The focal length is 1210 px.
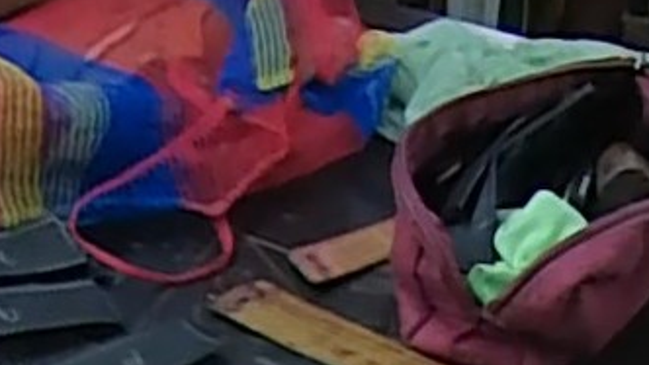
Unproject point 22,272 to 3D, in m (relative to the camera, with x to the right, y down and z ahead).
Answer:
(-0.119, 0.036, 0.495)

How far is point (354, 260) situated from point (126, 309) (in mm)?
101

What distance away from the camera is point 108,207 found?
1.720 feet

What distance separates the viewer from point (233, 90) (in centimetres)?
58.0

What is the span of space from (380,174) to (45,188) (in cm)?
17.0

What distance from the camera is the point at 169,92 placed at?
0.557 metres

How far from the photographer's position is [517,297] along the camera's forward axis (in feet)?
1.469

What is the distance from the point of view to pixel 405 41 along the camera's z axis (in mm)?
651

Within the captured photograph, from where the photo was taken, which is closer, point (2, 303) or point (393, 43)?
point (2, 303)

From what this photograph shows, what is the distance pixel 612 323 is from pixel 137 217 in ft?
0.678

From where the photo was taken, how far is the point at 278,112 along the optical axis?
0.583 metres

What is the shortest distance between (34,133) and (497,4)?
5.862ft

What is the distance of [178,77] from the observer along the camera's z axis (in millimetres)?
569

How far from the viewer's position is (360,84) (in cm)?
63.5

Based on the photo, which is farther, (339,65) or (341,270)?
(339,65)

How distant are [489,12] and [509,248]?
1.828m

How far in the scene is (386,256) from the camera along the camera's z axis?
1.746ft

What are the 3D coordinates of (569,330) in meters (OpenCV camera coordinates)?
(0.094, 0.057, 0.457)

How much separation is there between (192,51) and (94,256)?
0.130 meters

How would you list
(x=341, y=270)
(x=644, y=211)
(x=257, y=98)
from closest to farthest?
(x=644, y=211) → (x=341, y=270) → (x=257, y=98)

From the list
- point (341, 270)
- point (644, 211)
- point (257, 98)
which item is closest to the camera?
point (644, 211)

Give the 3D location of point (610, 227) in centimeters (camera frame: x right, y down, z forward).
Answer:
(10.9, 1.7, 45.2)

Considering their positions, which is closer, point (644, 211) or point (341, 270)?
point (644, 211)
